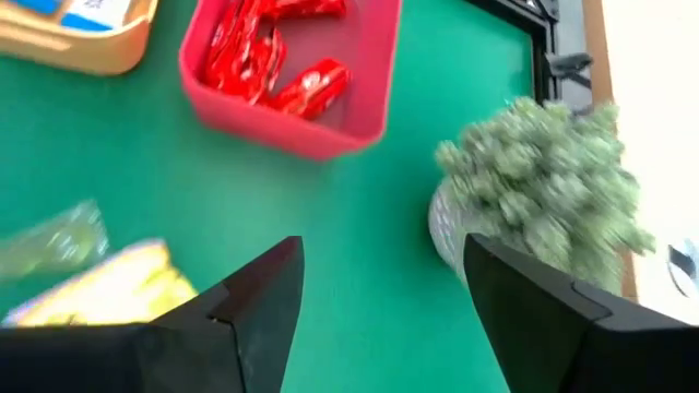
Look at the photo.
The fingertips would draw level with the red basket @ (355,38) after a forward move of 24.7 cm.
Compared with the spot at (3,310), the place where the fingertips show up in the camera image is higher.
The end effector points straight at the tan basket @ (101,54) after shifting 14.9 cm to the left and 6.0 cm up.
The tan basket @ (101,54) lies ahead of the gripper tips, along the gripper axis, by 11.5 cm.
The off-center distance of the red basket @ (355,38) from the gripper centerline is 0.5 cm to the left.
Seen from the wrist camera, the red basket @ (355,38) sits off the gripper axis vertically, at 7.5 cm up.
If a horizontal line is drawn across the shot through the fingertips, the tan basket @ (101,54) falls above it.
